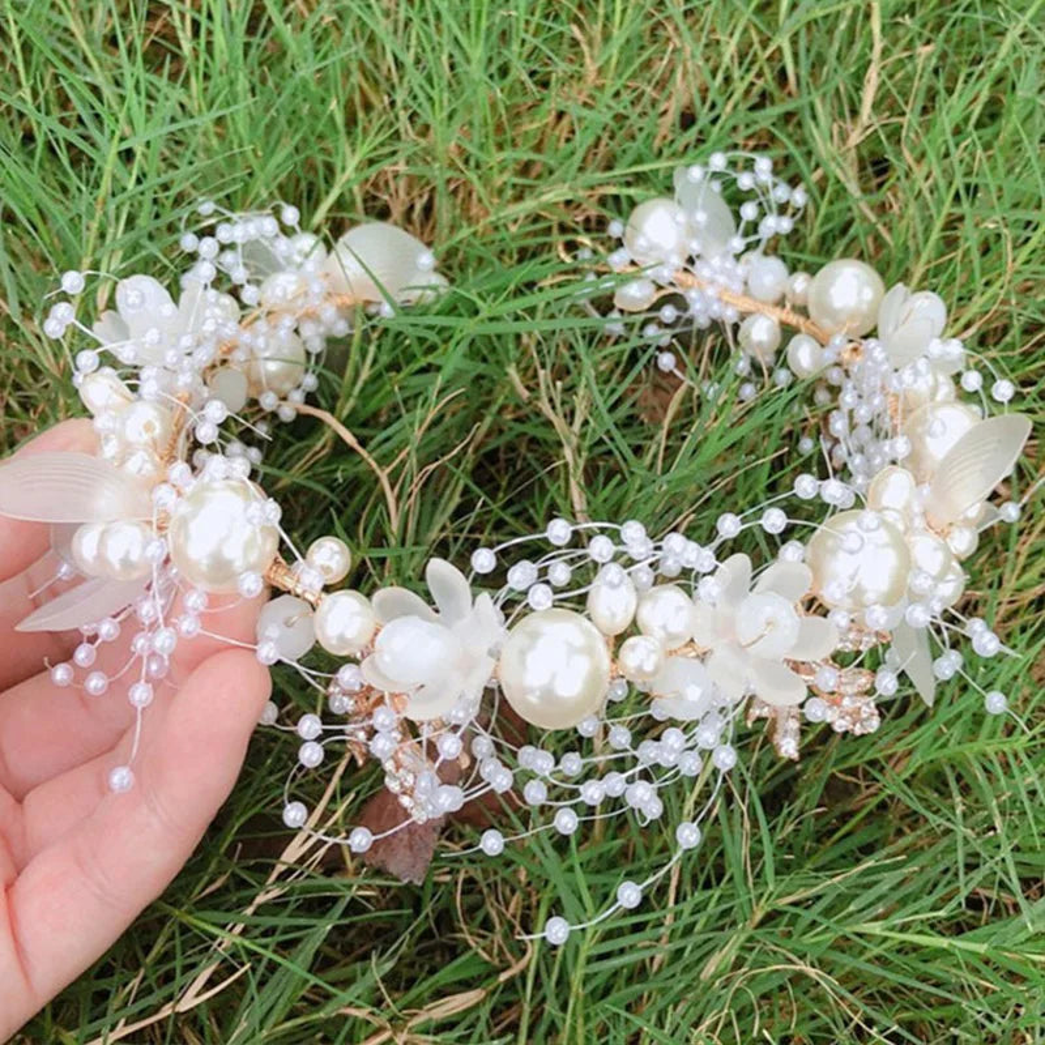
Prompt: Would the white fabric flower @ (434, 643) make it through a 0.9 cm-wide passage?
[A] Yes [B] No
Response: B

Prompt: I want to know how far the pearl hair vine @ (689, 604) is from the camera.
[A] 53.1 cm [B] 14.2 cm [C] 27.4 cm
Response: C

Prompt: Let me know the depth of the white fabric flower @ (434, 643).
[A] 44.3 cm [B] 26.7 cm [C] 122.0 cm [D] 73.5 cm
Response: B

